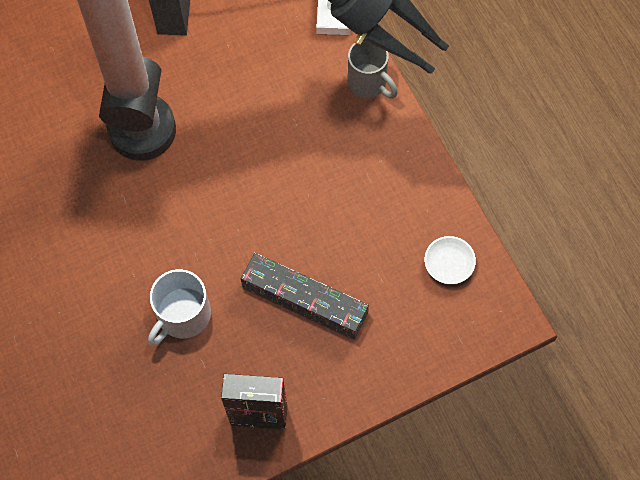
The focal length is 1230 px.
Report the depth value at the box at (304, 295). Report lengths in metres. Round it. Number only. 1.9
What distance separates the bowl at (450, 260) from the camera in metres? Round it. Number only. 2.0
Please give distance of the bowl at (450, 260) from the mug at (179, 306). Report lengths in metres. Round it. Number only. 0.4
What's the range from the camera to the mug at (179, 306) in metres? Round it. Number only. 1.9
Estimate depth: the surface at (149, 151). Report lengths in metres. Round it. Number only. 2.0
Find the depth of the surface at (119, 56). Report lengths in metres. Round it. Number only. 1.8
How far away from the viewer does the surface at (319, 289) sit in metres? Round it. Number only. 1.9
